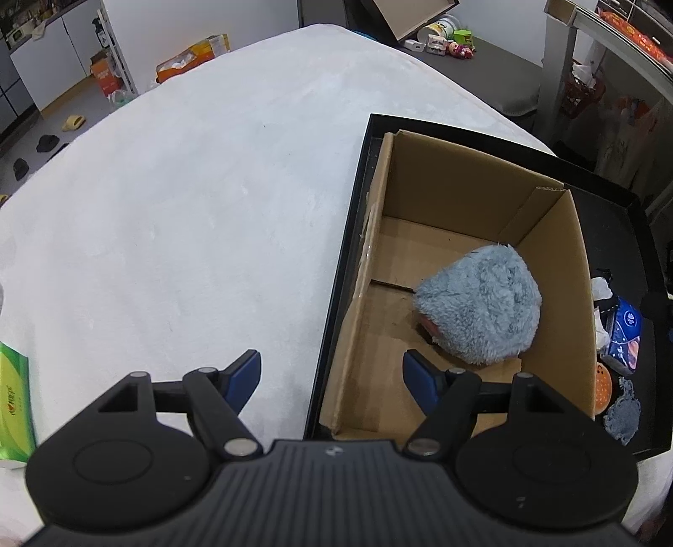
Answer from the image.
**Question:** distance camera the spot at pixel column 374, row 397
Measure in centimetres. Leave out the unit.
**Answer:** 20.2

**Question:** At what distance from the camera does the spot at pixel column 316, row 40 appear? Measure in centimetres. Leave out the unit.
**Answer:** 46.4

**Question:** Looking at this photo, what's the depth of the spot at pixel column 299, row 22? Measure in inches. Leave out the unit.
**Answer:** 47.0

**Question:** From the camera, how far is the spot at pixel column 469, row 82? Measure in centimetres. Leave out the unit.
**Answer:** 45.2

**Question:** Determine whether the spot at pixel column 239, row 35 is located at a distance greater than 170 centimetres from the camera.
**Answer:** No

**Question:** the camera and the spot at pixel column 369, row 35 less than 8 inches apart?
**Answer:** No

